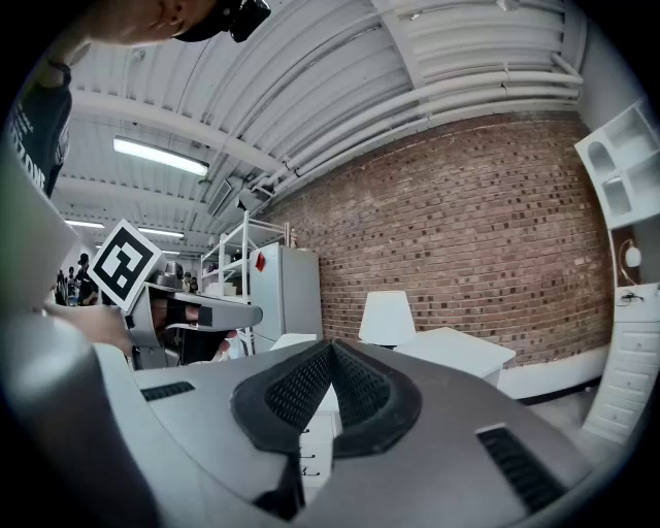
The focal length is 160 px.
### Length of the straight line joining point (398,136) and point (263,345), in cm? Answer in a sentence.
The straight-line distance between point (398,136) and point (263,345) is 262.7 cm.

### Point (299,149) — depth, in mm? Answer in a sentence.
Relative to the camera, point (299,149) sits at a depth of 1931 mm.

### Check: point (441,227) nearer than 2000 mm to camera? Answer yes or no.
Yes

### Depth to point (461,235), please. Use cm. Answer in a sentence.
The camera sees point (461,235) at a depth of 100.0 cm.

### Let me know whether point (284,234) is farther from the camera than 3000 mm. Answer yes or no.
No

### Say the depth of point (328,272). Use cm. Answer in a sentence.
In camera coordinates, point (328,272) has a depth of 176.5 cm.

